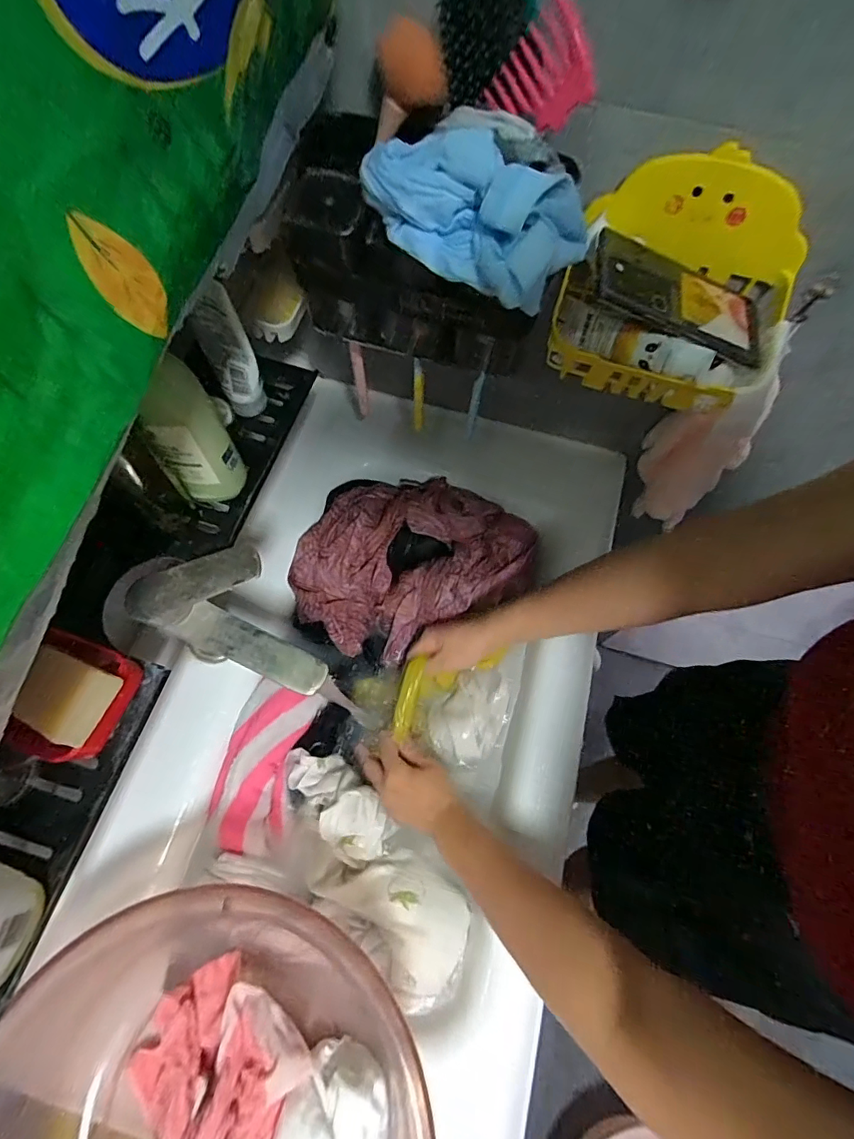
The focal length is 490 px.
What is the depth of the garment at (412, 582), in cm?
63.6
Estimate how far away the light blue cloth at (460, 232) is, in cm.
34.3
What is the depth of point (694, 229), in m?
0.352
